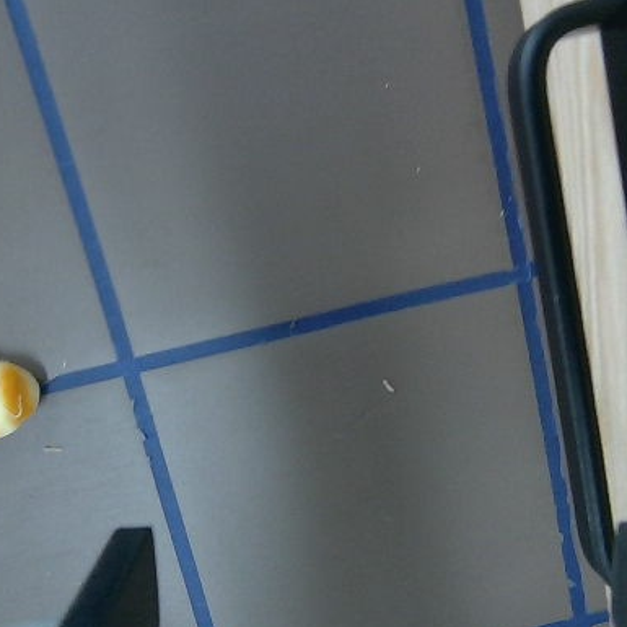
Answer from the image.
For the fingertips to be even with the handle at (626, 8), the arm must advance 8.8cm.
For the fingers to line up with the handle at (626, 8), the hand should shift 7.2cm to the right.
